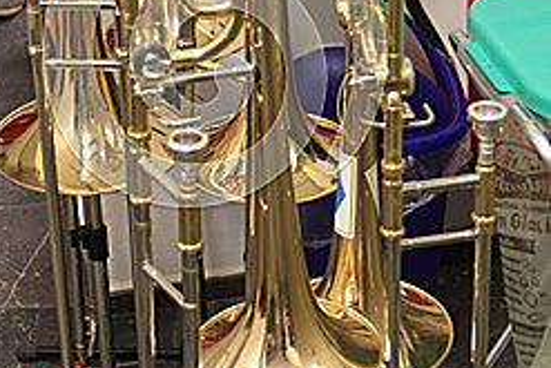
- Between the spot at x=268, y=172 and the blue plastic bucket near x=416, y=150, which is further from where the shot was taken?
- Farther: the blue plastic bucket near x=416, y=150
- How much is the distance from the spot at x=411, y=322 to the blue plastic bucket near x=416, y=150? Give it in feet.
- Around 1.2 ft.
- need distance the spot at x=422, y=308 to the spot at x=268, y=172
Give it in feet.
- My estimate is 1.1 ft.
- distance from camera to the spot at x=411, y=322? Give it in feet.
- The spot at x=411, y=322 sits about 9.8 ft away.
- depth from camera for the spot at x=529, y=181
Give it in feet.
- The depth is 10.4 ft.
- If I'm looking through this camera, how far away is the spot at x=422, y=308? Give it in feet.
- Somewhere near 10.0 ft.
